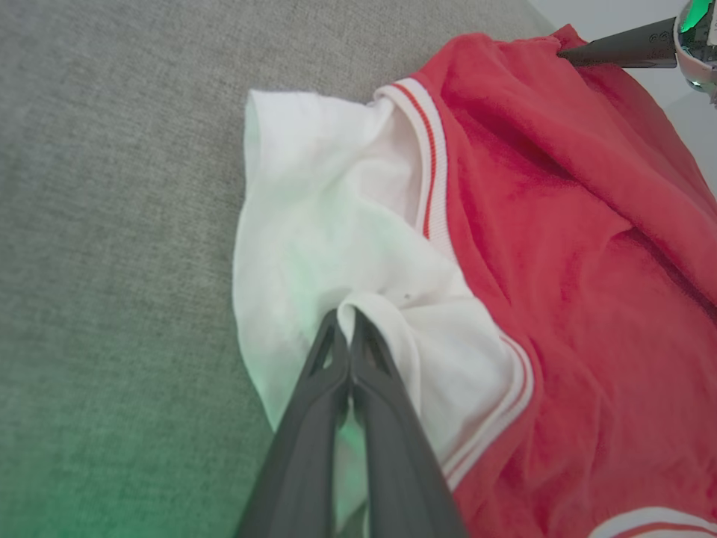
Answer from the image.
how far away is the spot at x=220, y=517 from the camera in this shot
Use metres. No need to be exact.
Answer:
It's 0.09 metres away.
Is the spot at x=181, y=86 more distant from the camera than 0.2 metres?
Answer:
no
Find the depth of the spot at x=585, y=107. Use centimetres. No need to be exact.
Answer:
It's 20 centimetres away.
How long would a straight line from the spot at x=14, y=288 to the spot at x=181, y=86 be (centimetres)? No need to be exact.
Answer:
Roughly 7 centimetres.
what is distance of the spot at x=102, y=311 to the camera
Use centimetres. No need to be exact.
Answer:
8 centimetres or so.
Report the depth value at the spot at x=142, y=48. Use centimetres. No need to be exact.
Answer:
Looks like 10 centimetres.
